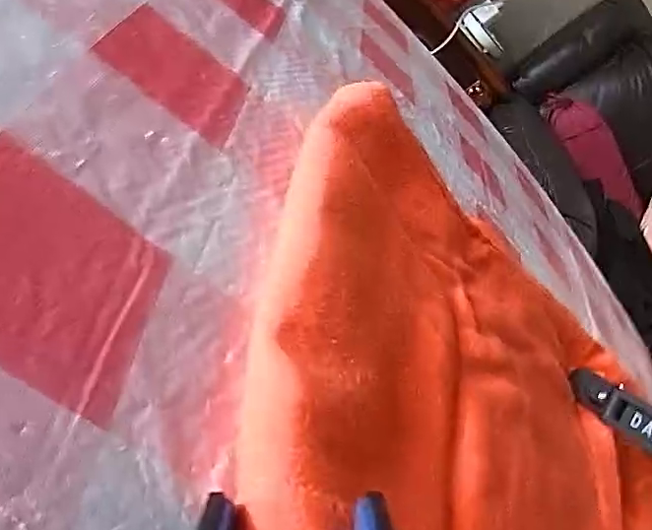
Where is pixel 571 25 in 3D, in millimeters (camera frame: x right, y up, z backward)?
(596, 606, -1328)

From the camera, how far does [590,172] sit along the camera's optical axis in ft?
3.78

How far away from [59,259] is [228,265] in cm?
5.3

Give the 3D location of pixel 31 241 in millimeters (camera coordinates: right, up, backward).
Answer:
(-63, 7, -120)

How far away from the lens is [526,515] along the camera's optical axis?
19.7 cm

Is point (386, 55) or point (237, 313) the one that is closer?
point (237, 313)

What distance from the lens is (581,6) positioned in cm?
144.0

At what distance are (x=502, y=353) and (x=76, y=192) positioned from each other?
176 millimetres

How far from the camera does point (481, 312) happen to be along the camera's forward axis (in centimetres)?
24.9

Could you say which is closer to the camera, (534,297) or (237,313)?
(237,313)

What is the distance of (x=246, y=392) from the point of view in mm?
138

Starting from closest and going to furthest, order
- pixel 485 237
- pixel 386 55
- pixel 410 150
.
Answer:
pixel 410 150 → pixel 485 237 → pixel 386 55

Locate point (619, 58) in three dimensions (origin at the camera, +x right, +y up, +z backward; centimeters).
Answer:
(68.6, 51.1, -126.8)

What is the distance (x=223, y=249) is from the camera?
16.9cm

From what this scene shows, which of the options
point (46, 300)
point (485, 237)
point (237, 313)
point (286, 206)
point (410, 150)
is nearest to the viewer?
point (46, 300)

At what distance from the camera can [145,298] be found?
5.40 inches

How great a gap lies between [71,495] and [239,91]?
0.557ft

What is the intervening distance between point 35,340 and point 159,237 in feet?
0.16

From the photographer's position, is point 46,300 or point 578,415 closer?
point 46,300

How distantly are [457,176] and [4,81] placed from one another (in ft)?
1.00

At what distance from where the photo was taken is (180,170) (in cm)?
17.2

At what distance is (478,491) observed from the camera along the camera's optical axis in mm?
178

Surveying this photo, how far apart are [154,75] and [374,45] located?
0.901ft
